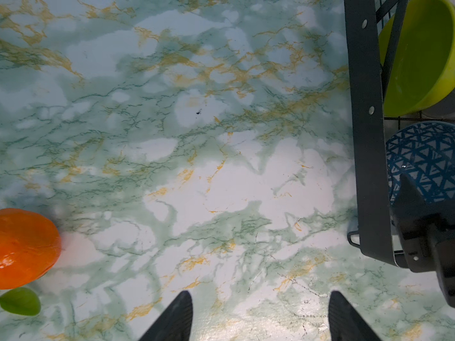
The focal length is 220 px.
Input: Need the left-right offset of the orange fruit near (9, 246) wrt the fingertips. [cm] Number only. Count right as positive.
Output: -19.5
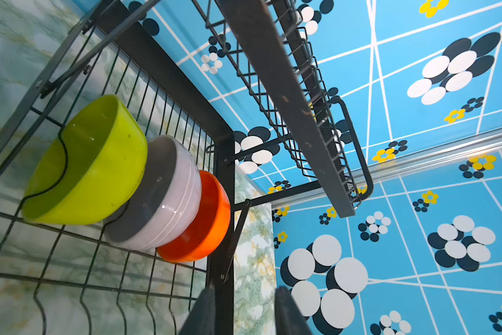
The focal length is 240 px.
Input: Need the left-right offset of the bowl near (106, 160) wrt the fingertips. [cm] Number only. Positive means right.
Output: -9.7
